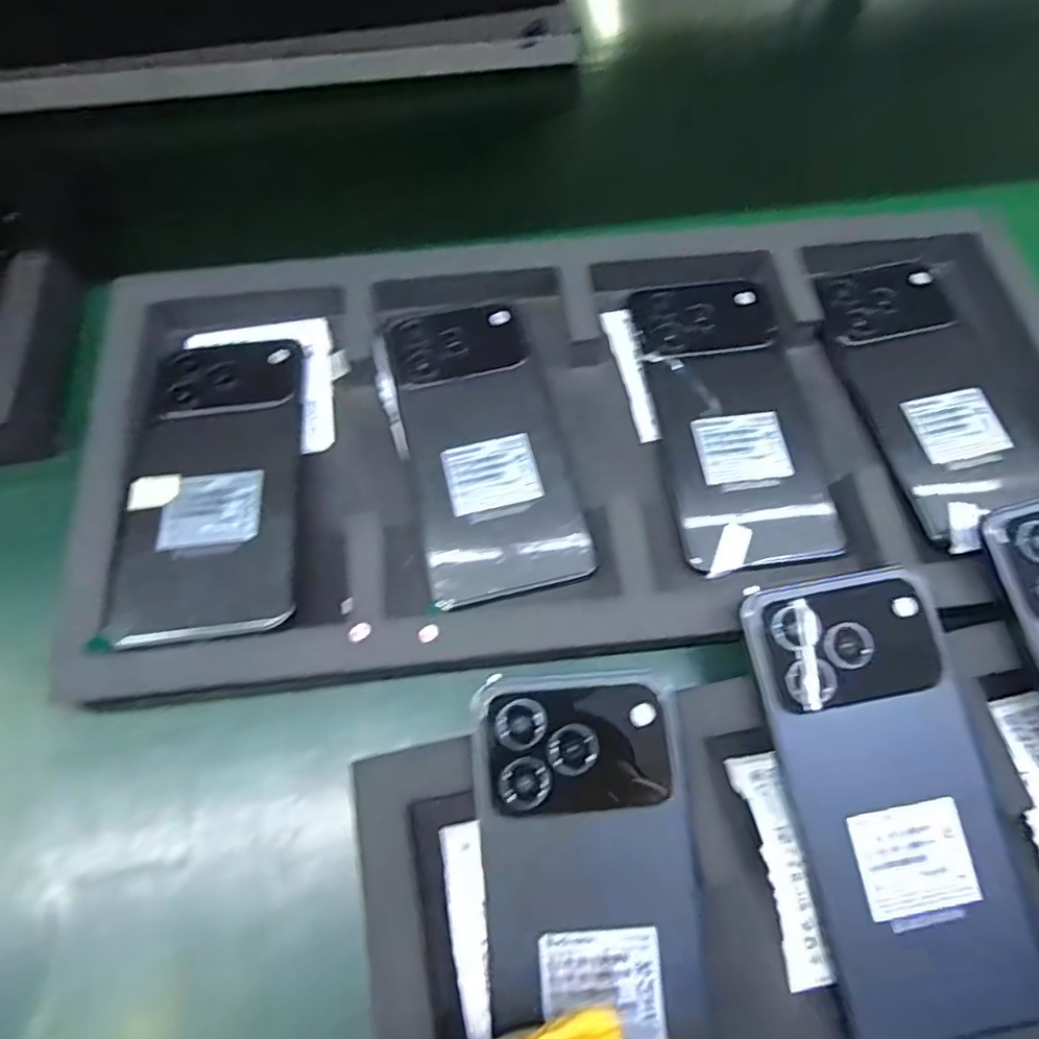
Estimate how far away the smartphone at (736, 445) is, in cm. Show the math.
Opposite edges: (691, 285), (772, 565)
Physical size parallel to the image plane ≈ 14.5 cm
Size in pixels = √((772 - 691)² + (565 - 285)²) = 291 px
Focal length ≈ 640 px
Depth = focal length · physical size / size in pixels = 640 · 14.5 / 291 = 31.9 cm
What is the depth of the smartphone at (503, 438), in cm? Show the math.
Opposite edges: (459, 307), (516, 595)
Physical size parallel to the image plane ≈ 14.3 cm
Size in pixels = √((516 - 459)² + (595 - 307)²) = 294 px
Depth = focal length · physical size / size in pixels = 640 · 14.3 / 294 = 31.1 cm
